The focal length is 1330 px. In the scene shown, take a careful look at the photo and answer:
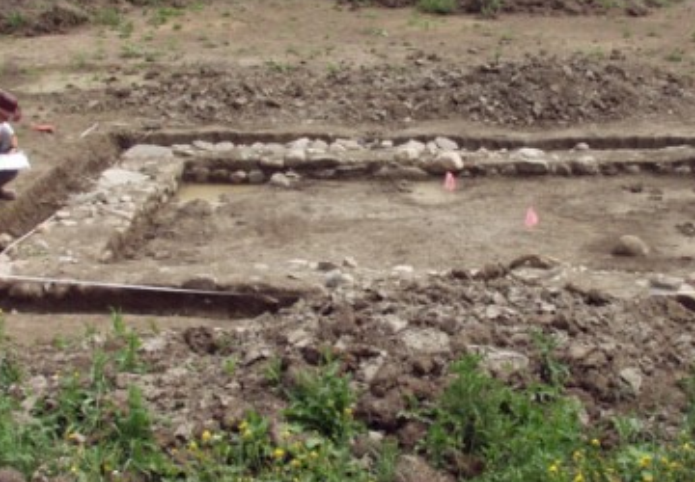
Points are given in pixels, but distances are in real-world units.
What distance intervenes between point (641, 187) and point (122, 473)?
21.6 feet

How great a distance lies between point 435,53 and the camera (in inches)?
608

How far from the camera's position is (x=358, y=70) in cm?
1413

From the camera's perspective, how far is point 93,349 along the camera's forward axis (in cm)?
660

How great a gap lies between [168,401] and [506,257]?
3.71 metres

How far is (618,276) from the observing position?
8460 millimetres

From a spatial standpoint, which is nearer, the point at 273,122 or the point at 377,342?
the point at 377,342

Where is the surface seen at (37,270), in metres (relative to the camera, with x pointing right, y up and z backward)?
(-2.01, -0.19, -8.76)

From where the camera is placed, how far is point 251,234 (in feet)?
33.2

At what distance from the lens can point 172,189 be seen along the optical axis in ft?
36.7

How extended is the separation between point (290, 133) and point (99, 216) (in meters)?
2.74

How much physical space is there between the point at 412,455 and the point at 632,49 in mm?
11079

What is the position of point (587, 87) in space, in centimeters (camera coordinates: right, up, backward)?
(236, 151, -1286)

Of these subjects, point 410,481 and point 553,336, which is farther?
point 553,336

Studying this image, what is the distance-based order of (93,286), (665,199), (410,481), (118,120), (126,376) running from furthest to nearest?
(118,120) > (665,199) > (93,286) > (126,376) > (410,481)

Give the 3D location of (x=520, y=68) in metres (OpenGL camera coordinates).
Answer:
(1.75, 1.75, -13.25)

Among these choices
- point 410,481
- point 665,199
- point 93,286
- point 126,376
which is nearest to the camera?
point 410,481

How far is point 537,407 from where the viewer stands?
5.97 meters

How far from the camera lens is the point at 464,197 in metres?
10.8

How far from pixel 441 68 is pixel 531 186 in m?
3.37

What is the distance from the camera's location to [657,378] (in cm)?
633

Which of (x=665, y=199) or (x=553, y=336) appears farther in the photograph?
(x=665, y=199)

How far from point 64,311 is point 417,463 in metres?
3.59
